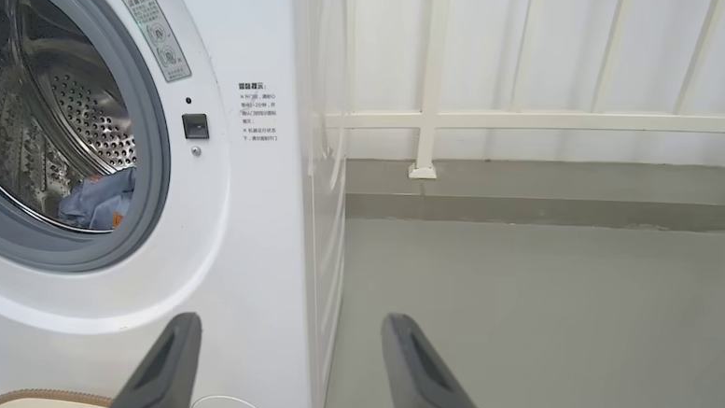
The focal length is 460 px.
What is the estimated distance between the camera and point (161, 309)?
17.78 inches

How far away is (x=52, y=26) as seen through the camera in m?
0.620

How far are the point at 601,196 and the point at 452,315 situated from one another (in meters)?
0.548

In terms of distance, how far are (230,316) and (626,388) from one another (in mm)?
603

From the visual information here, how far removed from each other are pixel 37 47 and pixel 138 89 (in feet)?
1.482

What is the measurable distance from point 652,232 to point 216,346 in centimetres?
108.5

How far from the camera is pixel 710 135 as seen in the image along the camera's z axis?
4.243 feet

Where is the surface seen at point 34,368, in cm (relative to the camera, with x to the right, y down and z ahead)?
(-41.7, 20.8, 50.3)

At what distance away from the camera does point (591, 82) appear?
1.174 metres

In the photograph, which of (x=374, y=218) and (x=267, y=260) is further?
(x=374, y=218)

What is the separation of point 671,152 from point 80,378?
141.9 centimetres

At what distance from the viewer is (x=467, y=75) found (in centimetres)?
117.9

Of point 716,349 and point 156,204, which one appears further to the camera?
point 716,349

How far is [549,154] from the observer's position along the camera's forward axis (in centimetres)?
132.7

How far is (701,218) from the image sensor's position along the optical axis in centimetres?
119.3

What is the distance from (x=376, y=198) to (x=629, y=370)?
2.012 ft

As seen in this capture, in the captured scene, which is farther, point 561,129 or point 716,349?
point 561,129

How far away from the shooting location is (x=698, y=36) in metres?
1.113

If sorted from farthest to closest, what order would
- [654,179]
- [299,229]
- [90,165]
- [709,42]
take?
[654,179] > [709,42] > [90,165] > [299,229]

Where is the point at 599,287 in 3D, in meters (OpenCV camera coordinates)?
(0.449, 0.163, 0.965)

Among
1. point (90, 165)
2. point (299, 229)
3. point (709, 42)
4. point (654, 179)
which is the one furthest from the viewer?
point (654, 179)

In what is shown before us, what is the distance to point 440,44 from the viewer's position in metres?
1.099

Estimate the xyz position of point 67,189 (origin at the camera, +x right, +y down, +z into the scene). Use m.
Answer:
(-0.452, -0.027, 0.644)
